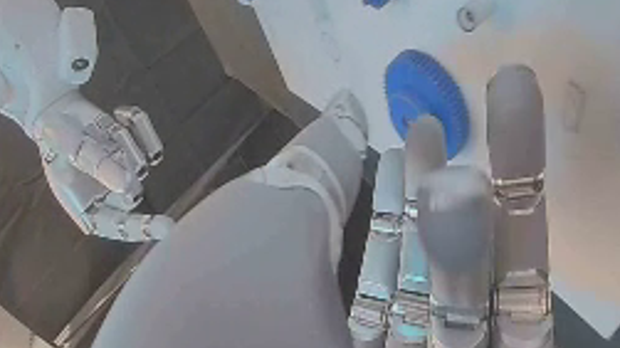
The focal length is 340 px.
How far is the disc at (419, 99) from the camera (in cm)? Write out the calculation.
True span ≈ 5.4 cm
Edge pixels: (387, 67), (464, 144)
Span in pixels = √((464 − 387)² + (144 − 67)²) = 109 px
Distance from the camera = focal length × true span / span in pixels = 340 × 5.4 / 109 = 16.8 cm
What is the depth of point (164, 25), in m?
1.099
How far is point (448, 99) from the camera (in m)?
0.161
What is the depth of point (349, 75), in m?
0.241
